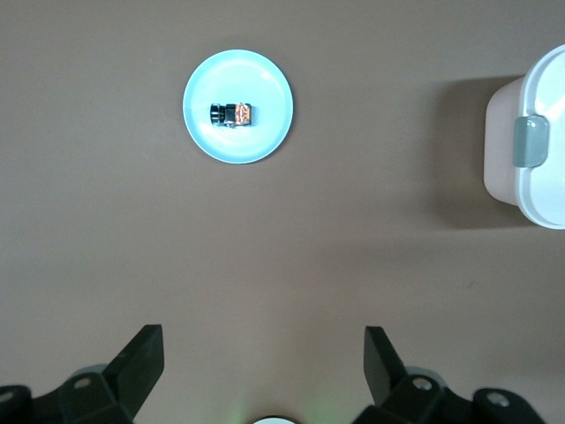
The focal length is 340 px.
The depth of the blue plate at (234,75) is 57.6 centimeters.
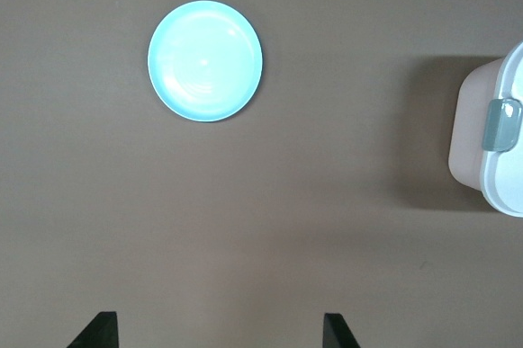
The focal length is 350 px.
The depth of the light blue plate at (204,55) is 57.0 centimeters.
